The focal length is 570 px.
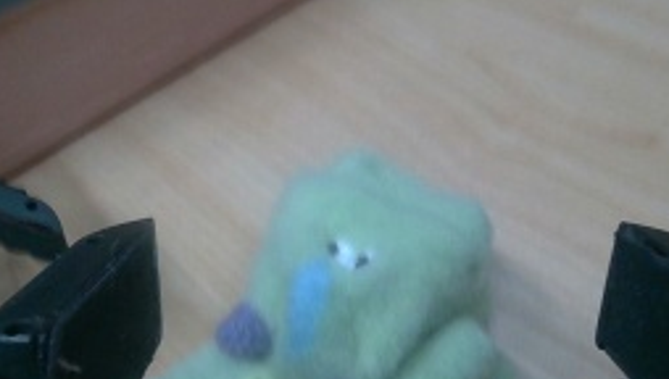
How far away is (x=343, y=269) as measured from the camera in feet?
0.520

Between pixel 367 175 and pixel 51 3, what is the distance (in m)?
0.157

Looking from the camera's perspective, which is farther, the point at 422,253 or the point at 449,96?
the point at 449,96

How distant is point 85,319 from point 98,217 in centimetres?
19.8

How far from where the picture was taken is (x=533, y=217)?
0.728 ft

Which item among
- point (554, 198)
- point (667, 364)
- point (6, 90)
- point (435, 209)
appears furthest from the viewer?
point (6, 90)

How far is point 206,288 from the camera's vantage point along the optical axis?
0.220 metres

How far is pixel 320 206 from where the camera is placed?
17.3 cm

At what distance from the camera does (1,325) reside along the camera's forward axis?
6.1 centimetres

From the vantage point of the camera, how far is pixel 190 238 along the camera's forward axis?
23.8 cm

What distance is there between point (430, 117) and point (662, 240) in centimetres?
18.4

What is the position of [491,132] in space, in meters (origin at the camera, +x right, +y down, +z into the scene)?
(0.068, -0.024, 0.253)

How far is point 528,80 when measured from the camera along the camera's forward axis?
0.272 metres

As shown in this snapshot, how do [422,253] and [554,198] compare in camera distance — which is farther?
[554,198]

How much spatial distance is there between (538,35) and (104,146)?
22.2 centimetres

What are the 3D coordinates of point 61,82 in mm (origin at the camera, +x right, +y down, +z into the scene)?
(-126, -49, 265)

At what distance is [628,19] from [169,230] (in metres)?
0.243

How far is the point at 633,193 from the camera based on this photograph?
223 mm

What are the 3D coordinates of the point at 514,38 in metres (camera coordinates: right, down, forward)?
(0.090, -0.075, 0.293)

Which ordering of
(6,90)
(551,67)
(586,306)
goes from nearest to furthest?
(586,306) < (6,90) < (551,67)

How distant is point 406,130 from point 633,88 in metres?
0.102

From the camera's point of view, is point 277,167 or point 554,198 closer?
point 554,198

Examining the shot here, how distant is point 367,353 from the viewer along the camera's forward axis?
15.0cm
